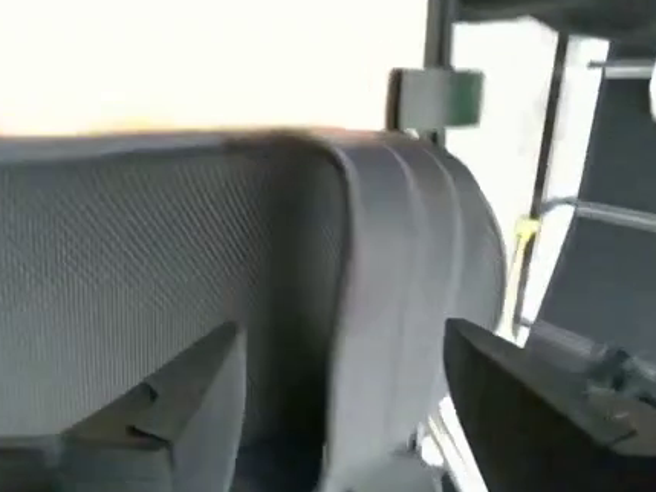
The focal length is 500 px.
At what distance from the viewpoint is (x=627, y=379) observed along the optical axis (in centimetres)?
41.0

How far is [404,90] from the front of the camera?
0.197 m

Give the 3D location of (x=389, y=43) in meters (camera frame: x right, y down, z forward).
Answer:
(0.023, -0.078, 0.192)

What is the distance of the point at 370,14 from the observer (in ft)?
0.603

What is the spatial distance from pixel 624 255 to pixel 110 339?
2.092 metres

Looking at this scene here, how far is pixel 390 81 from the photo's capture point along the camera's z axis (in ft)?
0.648

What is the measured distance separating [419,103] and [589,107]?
1971mm

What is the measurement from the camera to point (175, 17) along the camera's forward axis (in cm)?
14.0

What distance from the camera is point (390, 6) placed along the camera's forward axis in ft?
0.618

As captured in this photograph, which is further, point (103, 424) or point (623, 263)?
point (623, 263)

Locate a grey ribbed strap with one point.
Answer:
(396, 260)

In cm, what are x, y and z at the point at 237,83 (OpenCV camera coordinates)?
(-2.9, -5.2, 15.8)

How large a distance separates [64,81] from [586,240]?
212.6 centimetres

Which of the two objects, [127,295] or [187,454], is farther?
[127,295]

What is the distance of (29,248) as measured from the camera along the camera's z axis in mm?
119

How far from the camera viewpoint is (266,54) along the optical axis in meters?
0.161

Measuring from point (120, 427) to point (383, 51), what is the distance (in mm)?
171
